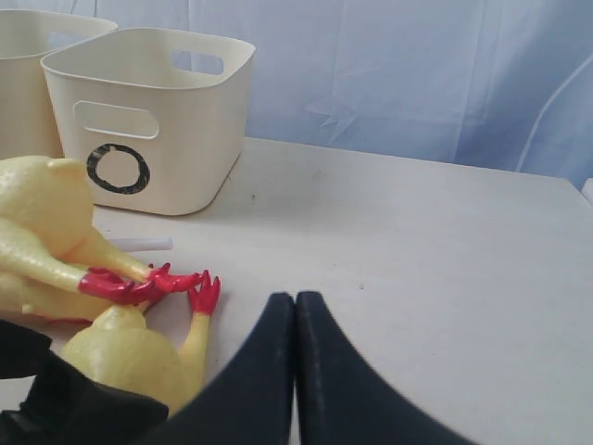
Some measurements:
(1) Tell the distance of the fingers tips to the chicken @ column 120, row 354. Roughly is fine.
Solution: I'd put it at 16 cm.
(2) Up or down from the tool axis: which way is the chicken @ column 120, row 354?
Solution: It's down.
